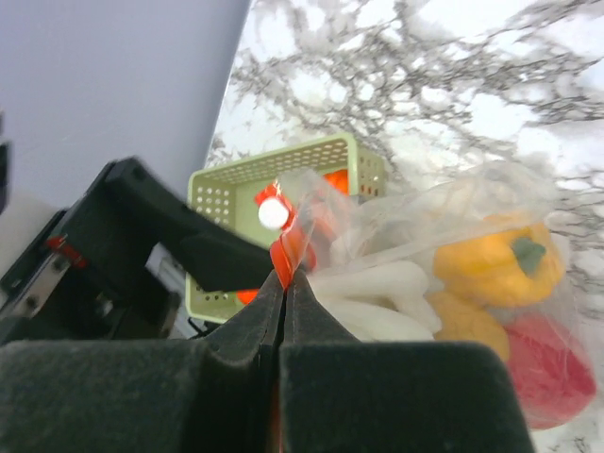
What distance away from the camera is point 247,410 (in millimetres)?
54

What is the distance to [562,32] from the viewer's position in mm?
318

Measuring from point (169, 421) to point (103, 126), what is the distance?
65.7 centimetres

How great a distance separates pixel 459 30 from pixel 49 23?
0.521 metres

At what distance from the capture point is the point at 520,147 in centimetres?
33.5

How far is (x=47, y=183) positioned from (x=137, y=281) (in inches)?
18.94

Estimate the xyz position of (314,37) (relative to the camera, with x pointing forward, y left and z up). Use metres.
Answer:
(0.511, -0.014, 0.265)

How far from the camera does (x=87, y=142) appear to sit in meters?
0.575

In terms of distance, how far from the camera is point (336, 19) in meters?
0.487

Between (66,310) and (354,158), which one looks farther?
(354,158)

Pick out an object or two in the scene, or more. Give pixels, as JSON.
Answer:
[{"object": "yellow pepper", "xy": [491, 260]}]

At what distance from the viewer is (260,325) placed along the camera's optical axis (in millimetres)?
88

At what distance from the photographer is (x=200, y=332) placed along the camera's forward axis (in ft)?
2.020

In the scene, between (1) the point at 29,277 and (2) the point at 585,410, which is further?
(2) the point at 585,410

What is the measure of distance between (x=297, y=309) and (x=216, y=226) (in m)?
0.128

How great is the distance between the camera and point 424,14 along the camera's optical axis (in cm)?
40.5

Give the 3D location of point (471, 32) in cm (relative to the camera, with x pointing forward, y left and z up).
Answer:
(37.0, -16.8, 19.8)

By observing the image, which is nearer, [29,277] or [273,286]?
[273,286]
